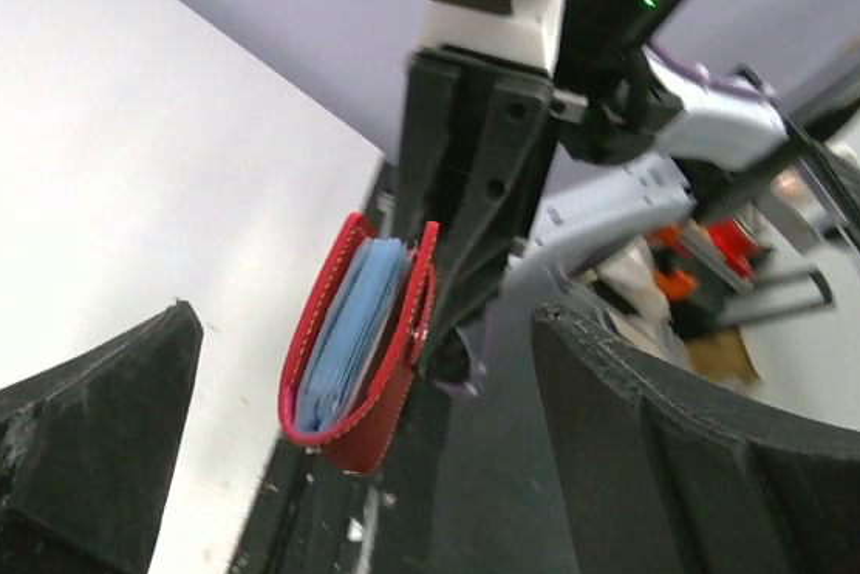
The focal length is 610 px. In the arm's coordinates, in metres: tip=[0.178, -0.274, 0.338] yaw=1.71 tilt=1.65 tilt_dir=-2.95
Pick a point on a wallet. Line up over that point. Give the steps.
Wallet: pixel (350, 365)
Going straight down, the gripper lands at: (284, 392)
Offset right in the picture ≈ 0.013 m
Offset up in the picture ≈ 0.006 m
Picture right, in the arm's axes = (cos(yaw), sin(yaw)) = (cos(1.71), sin(1.71)) = (-0.139, 0.990)
Picture up, in the arm's axes = (-sin(yaw), cos(yaw)) = (-0.990, -0.139)
Move = offset right · picture right + offset up · picture up = 0.013 · (-0.139, 0.990) + 0.006 · (-0.990, -0.139) = (-0.008, 0.012) m
Target = tip + move = (0.178, -0.274) + (-0.008, 0.012) = (0.170, -0.262) m
Length of the move = √((-0.008)² + 0.012²) = 0.014 m
Lined up already (within 0.02 m)? 0.014 < 0.02, so yes
